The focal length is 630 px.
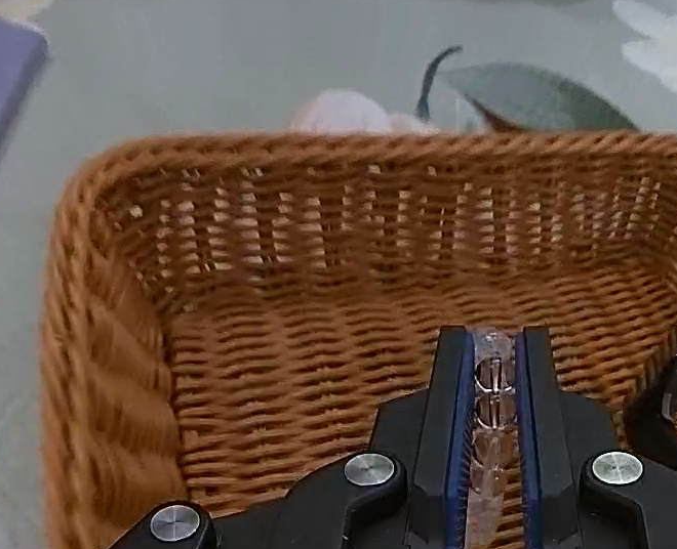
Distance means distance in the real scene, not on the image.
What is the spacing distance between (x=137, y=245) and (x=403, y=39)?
25.9 centimetres

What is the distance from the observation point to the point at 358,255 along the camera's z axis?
0.811ft

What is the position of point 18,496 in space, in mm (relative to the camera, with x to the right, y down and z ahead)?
(-114, 78, 191)

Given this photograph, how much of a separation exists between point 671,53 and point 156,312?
0.470 meters

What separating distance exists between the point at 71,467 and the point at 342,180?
0.137 metres

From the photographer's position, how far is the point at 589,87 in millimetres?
401

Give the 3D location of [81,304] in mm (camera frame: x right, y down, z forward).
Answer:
(-73, 10, 169)

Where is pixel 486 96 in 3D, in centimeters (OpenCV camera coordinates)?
(9.0, -11.0, 37.2)

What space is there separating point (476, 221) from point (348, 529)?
0.194m

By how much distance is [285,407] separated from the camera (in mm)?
215

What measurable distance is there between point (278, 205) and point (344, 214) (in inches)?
1.02

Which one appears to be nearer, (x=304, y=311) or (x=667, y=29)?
(x=304, y=311)

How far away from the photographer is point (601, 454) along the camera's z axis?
82mm

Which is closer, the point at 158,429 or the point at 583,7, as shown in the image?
the point at 158,429

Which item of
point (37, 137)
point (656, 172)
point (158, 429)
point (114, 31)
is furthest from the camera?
point (114, 31)

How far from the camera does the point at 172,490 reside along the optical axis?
186mm

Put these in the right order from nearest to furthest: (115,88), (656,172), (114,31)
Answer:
(656,172) → (115,88) → (114,31)

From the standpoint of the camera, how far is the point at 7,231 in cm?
25.4

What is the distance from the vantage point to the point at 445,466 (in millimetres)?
86

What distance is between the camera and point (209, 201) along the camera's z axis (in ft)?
0.717

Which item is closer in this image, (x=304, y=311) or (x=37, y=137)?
(x=304, y=311)

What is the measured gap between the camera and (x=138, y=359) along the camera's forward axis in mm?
198

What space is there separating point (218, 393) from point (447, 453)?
139mm
